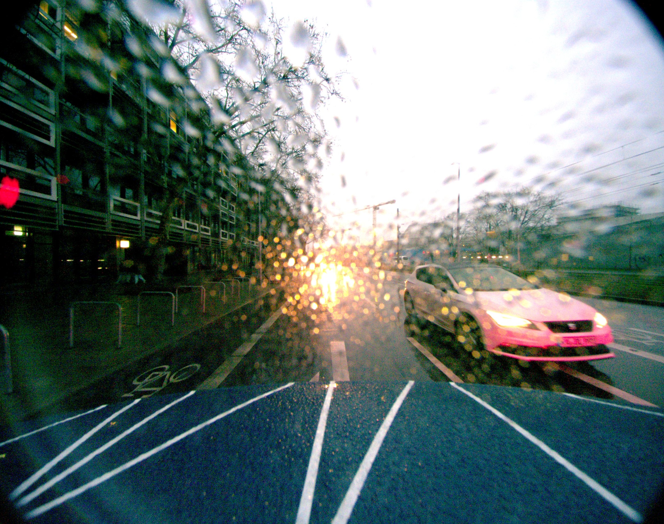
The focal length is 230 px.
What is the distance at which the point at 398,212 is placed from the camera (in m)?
37.7

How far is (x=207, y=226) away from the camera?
29532 mm

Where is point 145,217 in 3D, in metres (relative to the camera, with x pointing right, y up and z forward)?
(-13.19, 3.30, 16.33)

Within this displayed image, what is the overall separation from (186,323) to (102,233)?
13.1m

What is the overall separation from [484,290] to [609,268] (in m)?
47.7

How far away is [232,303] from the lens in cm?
987

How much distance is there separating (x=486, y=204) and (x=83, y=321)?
68908 millimetres

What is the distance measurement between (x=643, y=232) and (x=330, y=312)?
47359 millimetres

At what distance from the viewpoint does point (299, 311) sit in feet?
26.7

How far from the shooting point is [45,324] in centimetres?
622

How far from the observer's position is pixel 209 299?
10933mm

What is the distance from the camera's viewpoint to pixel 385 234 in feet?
141

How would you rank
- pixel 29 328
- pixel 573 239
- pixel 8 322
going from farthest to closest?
1. pixel 573 239
2. pixel 8 322
3. pixel 29 328

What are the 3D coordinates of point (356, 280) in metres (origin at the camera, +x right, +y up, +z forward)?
(1.98, -1.33, 19.57)

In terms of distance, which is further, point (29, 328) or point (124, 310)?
point (124, 310)

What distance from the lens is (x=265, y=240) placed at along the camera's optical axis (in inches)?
2092

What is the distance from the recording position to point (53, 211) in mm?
10889

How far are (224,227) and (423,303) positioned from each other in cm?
3243

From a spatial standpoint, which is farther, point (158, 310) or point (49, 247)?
point (49, 247)

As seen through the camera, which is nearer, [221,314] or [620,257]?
[221,314]

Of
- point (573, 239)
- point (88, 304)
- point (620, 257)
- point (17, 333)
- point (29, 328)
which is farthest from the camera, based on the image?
point (573, 239)

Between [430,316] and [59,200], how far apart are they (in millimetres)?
16806

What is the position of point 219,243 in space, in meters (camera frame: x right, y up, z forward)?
(-13.85, 2.53, 28.42)
